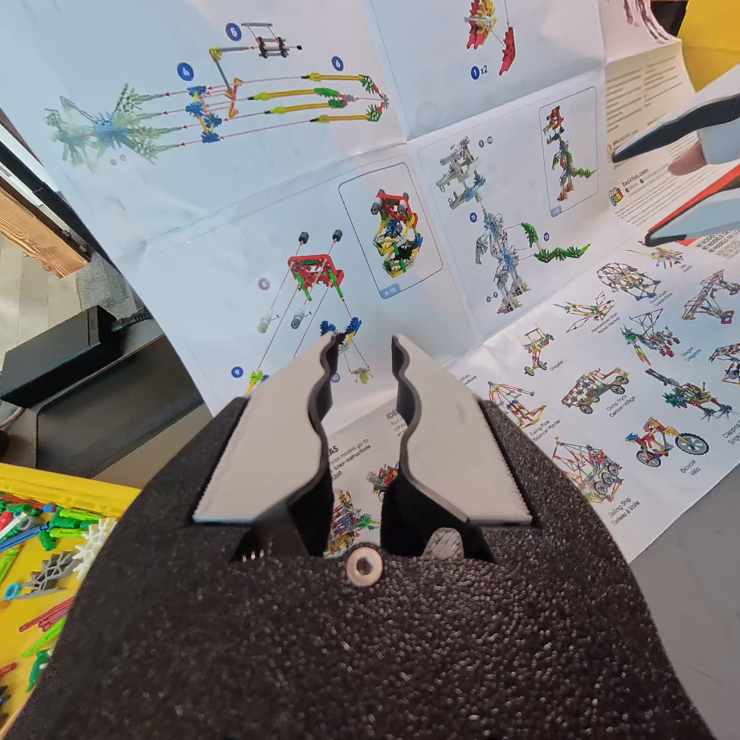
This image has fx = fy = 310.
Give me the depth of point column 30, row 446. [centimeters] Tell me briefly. Maybe 28.3 cm.
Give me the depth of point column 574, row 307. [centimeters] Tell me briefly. Maybe 24.6 cm.
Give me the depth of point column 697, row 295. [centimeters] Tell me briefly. Maybe 23.1 cm.
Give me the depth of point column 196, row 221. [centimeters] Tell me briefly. Maybe 16.4 cm.
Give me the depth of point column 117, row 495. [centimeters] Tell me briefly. Maybe 12.5 cm.
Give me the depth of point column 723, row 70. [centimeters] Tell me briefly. Maybe 31.3 cm.
